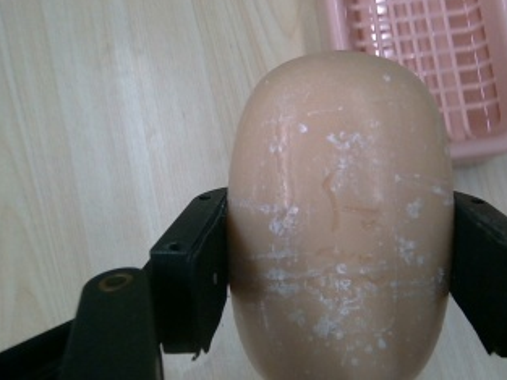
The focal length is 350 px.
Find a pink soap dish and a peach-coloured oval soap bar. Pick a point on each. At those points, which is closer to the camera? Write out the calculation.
Pink soap dish: at (447, 33), depth ~ 17.6 cm
Peach-coloured oval soap bar: at (340, 201), depth ~ 7.2 cm
Comparison: 7.2 < 17.6
Answer: peach-coloured oval soap bar
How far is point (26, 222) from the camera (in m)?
0.18
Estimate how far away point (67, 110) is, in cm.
19.0
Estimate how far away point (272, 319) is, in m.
0.08
